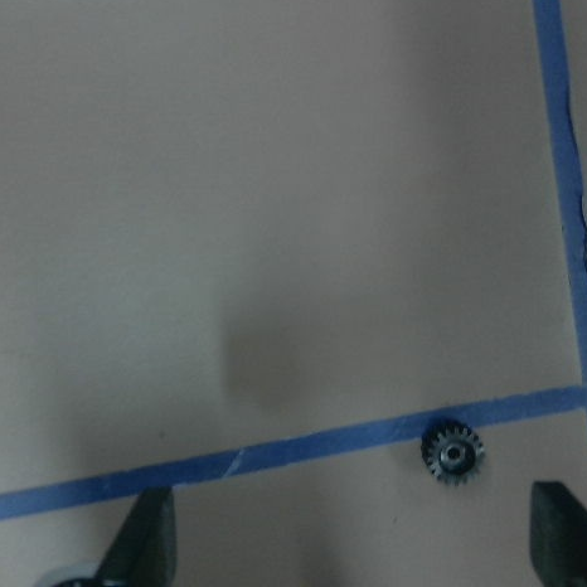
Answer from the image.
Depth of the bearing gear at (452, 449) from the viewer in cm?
21.8

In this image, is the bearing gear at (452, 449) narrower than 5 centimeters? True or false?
true

